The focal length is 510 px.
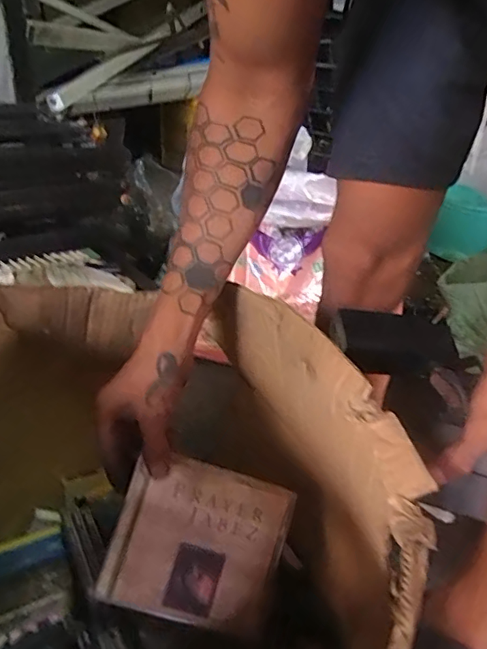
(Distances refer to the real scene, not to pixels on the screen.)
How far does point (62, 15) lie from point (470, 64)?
1.805 metres

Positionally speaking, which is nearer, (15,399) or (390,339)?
(390,339)

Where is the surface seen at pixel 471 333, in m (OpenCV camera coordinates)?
(0.483, 0.020, 1.073)

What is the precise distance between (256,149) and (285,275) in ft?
1.832

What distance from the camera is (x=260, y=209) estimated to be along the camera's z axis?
1.370 ft

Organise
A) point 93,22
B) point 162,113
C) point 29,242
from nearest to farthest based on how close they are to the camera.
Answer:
point 29,242
point 93,22
point 162,113

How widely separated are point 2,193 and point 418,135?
2.048 ft

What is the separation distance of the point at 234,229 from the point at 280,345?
11.4 centimetres

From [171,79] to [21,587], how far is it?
5.532 ft

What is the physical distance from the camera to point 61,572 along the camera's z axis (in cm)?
52.5

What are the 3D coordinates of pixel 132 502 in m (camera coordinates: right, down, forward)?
(-0.093, 0.149, 0.425)

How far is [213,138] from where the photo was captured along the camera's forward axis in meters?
0.389

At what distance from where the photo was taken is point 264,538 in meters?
0.435

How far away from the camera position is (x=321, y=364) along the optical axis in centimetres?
39.0

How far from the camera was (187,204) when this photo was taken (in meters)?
0.407

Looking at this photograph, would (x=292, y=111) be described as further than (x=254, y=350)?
No

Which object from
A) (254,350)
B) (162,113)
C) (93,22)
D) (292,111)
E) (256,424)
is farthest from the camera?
(162,113)

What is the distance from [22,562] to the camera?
53.7cm

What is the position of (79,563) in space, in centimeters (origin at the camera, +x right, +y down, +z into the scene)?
(-17.1, 24.9, 52.7)

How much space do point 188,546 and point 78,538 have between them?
180 millimetres

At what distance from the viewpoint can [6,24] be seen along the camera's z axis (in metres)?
1.104

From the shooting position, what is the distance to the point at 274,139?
393 mm
